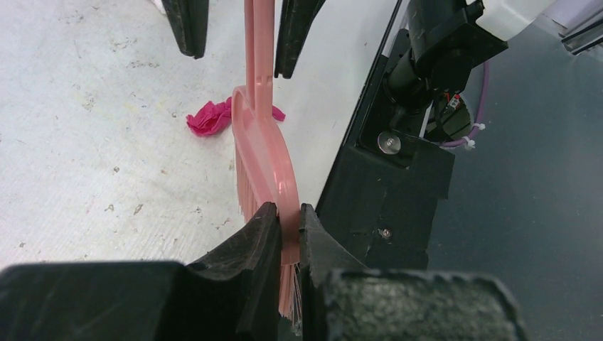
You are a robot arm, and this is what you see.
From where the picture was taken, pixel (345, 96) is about 37.9 centimeters away.
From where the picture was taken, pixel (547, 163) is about 42.3 centimeters away.
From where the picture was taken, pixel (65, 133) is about 29.2 centimeters away.
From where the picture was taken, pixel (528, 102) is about 45.1 centimeters away.
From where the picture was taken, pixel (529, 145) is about 42.6 centimeters away.
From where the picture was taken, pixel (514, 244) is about 37.1 centimeters away.
